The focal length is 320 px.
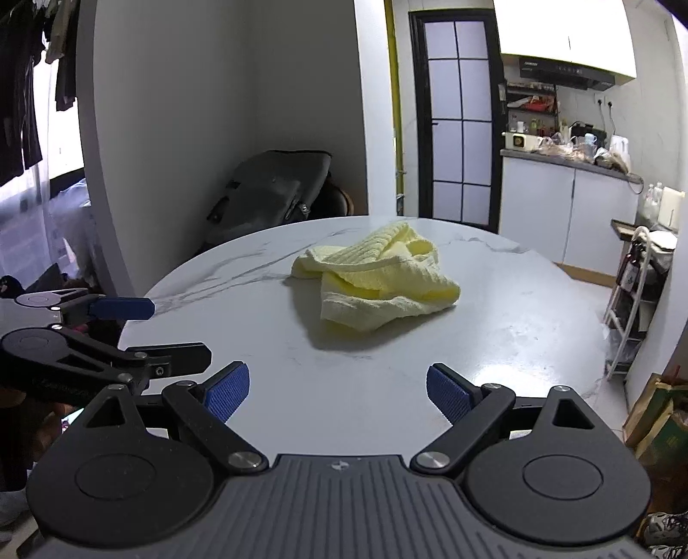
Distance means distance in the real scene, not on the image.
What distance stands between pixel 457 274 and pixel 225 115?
101.0 centimetres

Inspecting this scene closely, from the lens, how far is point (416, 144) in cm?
241.6

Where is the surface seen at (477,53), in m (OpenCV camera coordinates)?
(1.077, -1.864, 1.819)

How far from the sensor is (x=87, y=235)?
138.8 cm

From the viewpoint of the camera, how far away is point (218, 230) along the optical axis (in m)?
0.928

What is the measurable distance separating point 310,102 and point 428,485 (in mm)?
1113

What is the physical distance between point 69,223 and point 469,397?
82.79 inches

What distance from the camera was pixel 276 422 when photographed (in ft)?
0.654

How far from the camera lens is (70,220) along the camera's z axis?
134.2 centimetres

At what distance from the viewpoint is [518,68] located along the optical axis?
63.98 inches

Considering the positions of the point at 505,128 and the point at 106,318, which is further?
the point at 505,128

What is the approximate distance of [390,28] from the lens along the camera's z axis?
195.0cm

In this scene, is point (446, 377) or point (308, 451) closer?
point (446, 377)

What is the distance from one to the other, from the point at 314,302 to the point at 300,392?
5.19 inches

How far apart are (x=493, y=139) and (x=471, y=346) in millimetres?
2476

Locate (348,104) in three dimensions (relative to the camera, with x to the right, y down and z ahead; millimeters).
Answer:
(27, -586, 879)

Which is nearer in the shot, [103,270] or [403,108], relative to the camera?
[103,270]

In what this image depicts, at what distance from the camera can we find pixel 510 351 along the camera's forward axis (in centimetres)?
24.2

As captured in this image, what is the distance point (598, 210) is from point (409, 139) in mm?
1601

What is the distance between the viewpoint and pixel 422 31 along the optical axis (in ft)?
6.275

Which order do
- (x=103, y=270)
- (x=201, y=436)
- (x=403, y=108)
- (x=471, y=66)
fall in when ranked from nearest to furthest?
(x=201, y=436) < (x=103, y=270) < (x=471, y=66) < (x=403, y=108)

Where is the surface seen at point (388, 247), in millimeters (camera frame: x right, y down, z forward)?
(54, -49, 354)

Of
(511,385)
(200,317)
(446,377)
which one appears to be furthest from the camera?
(200,317)
